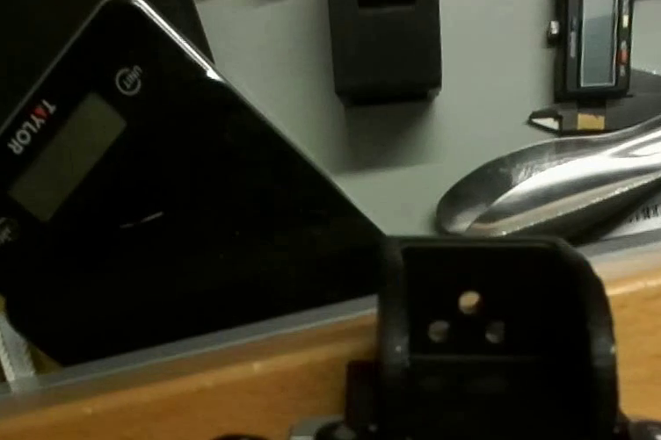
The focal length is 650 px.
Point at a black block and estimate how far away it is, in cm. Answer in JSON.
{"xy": [387, 50], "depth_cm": 26.9}
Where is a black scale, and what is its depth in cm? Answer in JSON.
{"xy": [152, 212], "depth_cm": 28.9}
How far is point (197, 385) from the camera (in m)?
0.187
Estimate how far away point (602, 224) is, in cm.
27.2
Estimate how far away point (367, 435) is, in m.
0.126
